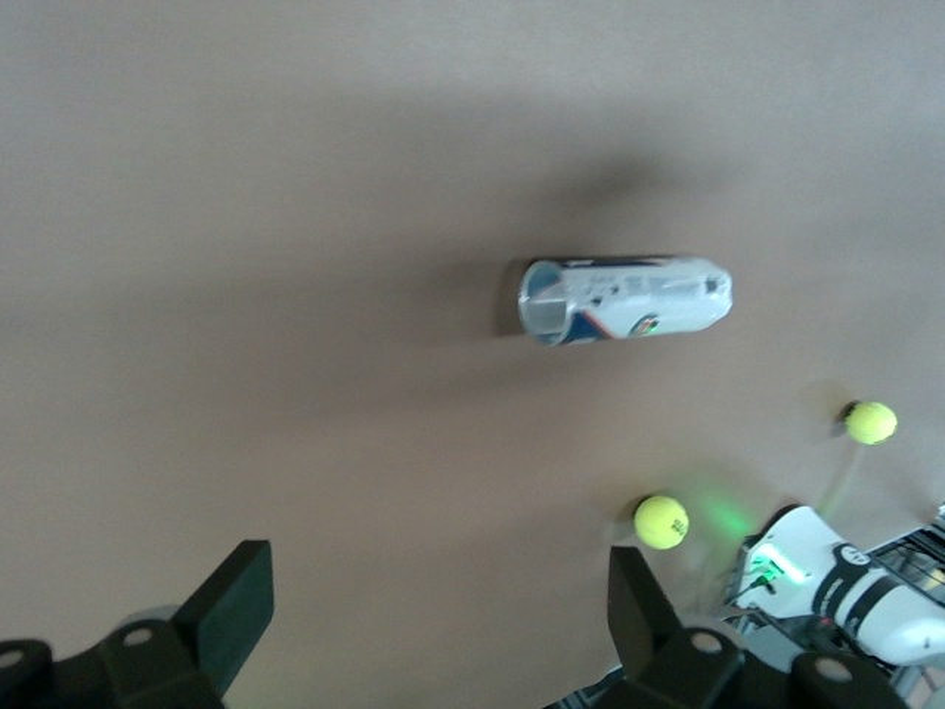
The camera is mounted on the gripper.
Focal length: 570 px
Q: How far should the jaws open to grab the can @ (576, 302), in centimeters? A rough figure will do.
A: 8 cm.
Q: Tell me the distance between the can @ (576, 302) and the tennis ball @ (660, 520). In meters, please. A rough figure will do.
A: 0.38 m.
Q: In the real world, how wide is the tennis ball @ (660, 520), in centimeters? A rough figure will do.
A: 7 cm.
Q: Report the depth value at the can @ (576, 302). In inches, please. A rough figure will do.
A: 19 in.
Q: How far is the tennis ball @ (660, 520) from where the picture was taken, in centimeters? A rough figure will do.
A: 73 cm.
